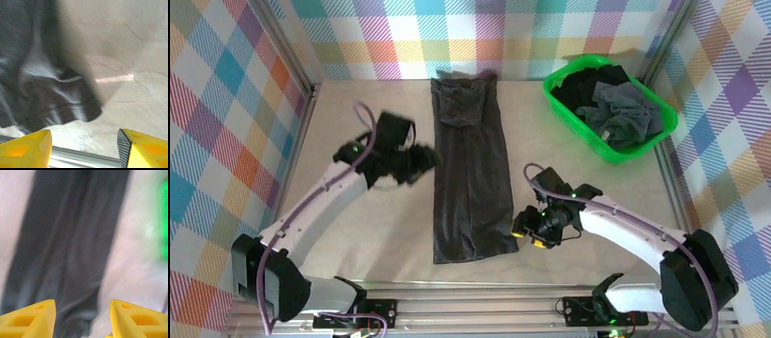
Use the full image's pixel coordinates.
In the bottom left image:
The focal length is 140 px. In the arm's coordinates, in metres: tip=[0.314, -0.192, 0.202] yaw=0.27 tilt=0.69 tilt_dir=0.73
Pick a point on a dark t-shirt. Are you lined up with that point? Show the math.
Dark t-shirt: at (66, 247)
Spot straight below the gripper: (19, 260)
Gap right in the image ~ 0.092 m
Gap up in the image ~ 0.016 m
Image right, in the arm's axes = (cos(yaw), sin(yaw)) = (cos(0.27), sin(0.27)) = (0.964, 0.267)
Image up, in the arm's axes = (-sin(yaw), cos(yaw)) = (-0.267, 0.964)
Move = gap right * image right + gap up * image up = 0.092 * (0.964, 0.267) + 0.016 * (-0.267, 0.964) = (0.084, 0.040) m
New position = tip + move = (0.314, -0.192) + (0.084, 0.040) = (0.398, -0.152) m
Distance to move = sqrt(0.084**2 + 0.040**2) = 0.093 m
Lined up (within 0.02 m)? 0.093 >= 0.02, so no
